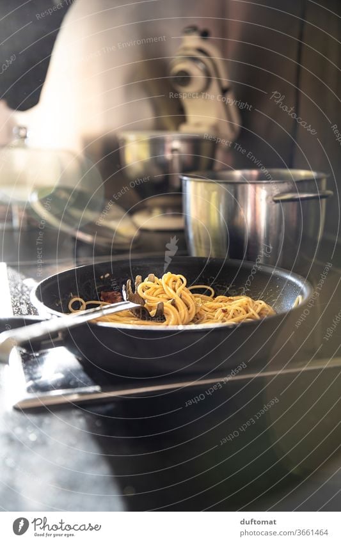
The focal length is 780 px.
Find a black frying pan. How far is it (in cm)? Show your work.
Location: (165, 339)
Edge pixels: (38, 308), (303, 308)
Span in the image = 303 - 38 = 265 px
Real span ≈ 25.9 cm
Depth = focal length · real span / span in the image = 780 · 25.9 / 265 = 76.2 cm
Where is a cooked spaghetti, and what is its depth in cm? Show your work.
Location: (183, 304)
Edge pixels: (70, 300), (272, 308)
Span in the image = √((272 - 70)² + (308 - 300)²) = 202 px
Real span ≈ 21.4 cm
Depth = focal length · real span / span in the image = 780 · 21.4 / 202 = 82.6 cm
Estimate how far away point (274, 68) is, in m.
0.91
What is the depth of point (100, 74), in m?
0.89
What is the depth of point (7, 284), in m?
0.91
